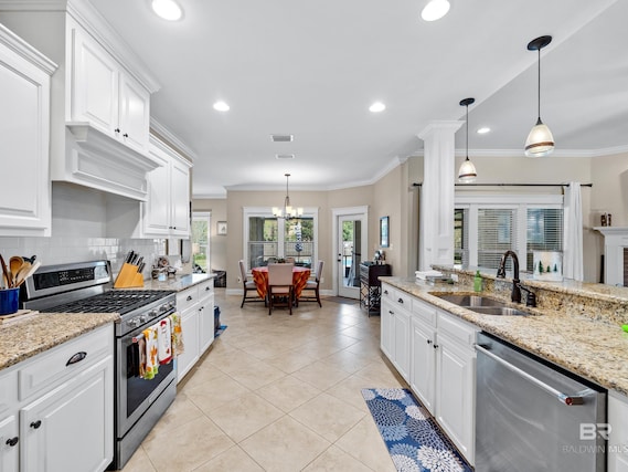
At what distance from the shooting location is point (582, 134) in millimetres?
3844

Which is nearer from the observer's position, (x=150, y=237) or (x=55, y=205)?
(x=55, y=205)

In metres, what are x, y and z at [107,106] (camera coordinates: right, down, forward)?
(-1.38, -0.86, 1.72)

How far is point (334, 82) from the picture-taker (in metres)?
2.33

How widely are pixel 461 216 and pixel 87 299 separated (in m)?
4.83

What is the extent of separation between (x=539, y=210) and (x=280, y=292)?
4448 mm

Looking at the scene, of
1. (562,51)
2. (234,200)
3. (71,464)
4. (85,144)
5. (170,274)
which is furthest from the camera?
(234,200)

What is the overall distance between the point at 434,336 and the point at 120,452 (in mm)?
2086

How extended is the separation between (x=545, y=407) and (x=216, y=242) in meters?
8.01

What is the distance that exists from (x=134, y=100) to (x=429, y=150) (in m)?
3.06

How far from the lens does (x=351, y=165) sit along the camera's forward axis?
16.5 feet

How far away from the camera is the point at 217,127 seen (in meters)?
3.21

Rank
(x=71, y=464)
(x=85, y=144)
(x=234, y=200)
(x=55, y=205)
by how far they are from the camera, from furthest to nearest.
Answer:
(x=234, y=200) → (x=55, y=205) → (x=85, y=144) → (x=71, y=464)

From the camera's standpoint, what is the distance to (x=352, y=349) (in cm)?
336

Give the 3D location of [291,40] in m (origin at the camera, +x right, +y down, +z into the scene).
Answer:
(-0.16, -1.32, 1.82)

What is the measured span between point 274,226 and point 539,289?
5639mm

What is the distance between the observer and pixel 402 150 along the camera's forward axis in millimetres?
4176

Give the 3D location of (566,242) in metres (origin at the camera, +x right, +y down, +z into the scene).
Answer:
(3.85, 0.10, 4.37)

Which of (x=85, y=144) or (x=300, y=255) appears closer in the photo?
(x=85, y=144)

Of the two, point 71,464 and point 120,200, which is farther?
point 120,200

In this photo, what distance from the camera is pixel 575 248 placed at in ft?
14.2

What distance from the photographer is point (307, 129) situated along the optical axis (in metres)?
3.36

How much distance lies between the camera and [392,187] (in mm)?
4859
